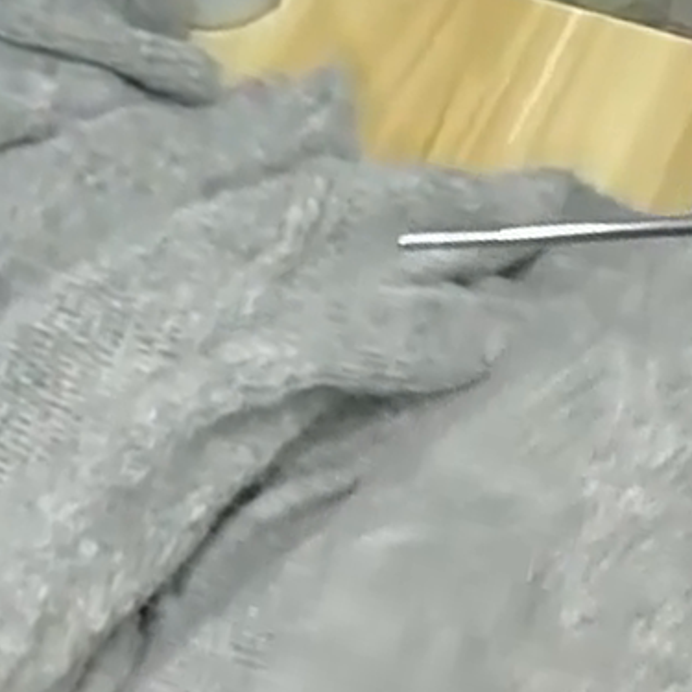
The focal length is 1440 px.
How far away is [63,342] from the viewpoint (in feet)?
1.76

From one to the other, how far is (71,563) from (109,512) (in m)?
0.02

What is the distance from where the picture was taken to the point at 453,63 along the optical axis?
30.58 inches

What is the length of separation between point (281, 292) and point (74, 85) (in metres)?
0.17

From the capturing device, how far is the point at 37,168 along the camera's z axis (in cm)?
63.6

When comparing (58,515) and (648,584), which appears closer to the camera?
(648,584)

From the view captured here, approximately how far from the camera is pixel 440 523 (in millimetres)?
409

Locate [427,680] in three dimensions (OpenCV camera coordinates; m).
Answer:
(0.022, 0.090, 0.400)

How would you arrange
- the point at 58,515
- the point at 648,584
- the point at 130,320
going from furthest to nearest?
1. the point at 130,320
2. the point at 58,515
3. the point at 648,584

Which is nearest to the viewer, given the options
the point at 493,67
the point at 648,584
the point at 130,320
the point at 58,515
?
the point at 648,584

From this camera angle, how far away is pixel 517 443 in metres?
0.43

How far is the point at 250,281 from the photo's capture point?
58.1 cm

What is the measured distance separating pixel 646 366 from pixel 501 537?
71 millimetres

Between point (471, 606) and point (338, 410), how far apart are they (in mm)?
172

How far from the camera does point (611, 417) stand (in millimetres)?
434

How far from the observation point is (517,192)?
0.66 meters

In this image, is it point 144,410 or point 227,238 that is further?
point 227,238

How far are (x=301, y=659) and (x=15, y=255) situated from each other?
0.988 feet

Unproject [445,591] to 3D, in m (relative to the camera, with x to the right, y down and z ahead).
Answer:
(0.028, 0.068, 0.408)

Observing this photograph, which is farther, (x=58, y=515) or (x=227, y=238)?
(x=227, y=238)

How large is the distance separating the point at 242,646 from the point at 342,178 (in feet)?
0.72

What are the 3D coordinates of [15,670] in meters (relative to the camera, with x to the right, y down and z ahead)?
(-0.109, 0.106, 0.482)

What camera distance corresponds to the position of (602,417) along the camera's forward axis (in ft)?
1.42
